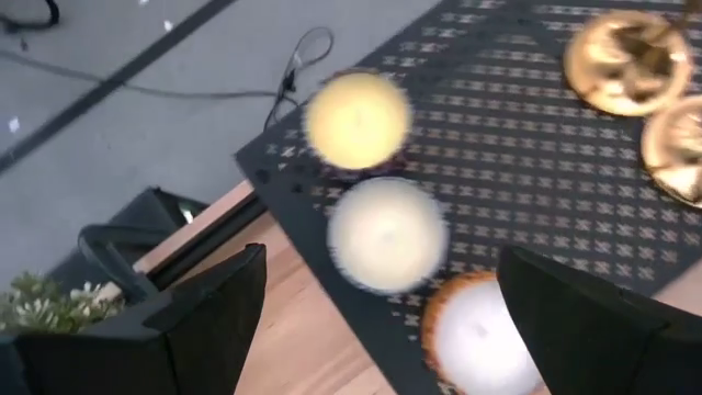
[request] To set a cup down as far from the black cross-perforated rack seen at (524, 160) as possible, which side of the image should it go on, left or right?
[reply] Left
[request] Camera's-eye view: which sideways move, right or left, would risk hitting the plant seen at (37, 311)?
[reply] Left
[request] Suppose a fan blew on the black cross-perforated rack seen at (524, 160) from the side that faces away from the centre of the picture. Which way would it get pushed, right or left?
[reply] Left
